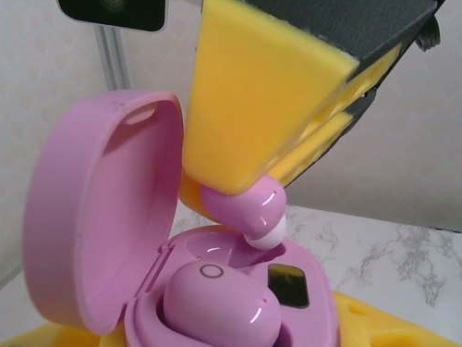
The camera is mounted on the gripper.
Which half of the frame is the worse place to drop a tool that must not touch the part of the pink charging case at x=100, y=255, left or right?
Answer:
Left.
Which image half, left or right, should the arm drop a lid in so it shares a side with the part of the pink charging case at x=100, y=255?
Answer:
Left.
